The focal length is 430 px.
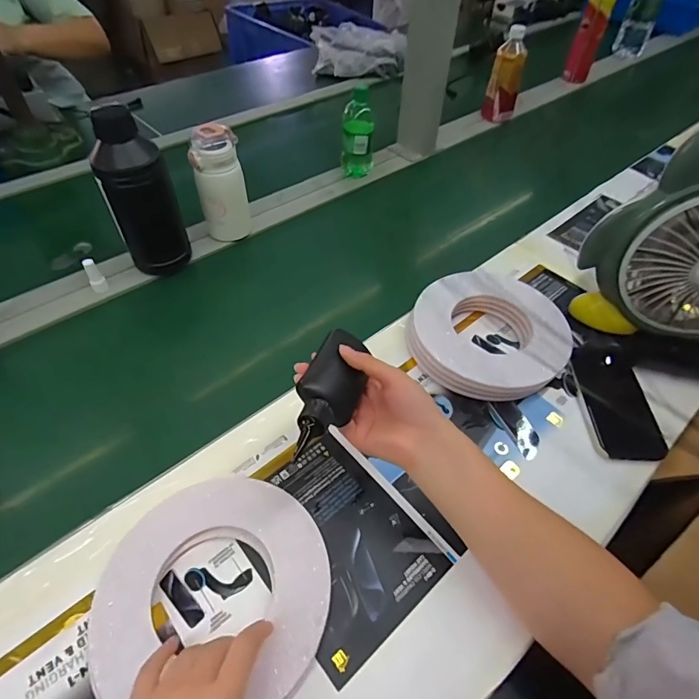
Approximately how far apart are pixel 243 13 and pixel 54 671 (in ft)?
6.474

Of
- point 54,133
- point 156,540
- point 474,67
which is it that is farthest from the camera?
point 474,67

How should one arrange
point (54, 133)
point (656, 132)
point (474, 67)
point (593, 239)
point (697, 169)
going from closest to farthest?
point (697, 169), point (593, 239), point (54, 133), point (656, 132), point (474, 67)

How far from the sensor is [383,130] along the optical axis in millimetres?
1329

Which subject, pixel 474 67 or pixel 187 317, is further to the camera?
pixel 474 67

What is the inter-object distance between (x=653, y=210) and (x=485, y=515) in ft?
1.356

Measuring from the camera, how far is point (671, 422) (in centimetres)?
49.5

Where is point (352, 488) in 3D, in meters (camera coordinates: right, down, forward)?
(0.004, 0.145, 0.453)

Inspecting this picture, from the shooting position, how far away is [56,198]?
1.055 metres

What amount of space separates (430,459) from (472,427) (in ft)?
0.497

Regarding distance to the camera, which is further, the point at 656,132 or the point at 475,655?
the point at 656,132

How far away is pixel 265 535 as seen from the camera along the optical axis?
40.3cm

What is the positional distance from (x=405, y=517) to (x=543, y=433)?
0.193 meters

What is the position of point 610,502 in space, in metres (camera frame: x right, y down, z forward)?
(0.266, 0.156, 0.441)

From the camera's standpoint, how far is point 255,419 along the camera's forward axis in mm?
507

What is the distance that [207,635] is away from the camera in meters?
0.368

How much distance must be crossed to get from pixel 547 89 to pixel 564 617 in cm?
137.3

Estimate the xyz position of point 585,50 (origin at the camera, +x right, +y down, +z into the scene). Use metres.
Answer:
(0.638, -0.809, 1.170)

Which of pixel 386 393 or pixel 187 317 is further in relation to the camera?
pixel 187 317

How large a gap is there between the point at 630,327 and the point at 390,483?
1.266 ft

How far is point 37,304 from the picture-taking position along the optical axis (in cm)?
58.9

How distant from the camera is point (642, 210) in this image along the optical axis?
51.9cm

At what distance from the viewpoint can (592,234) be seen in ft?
1.867
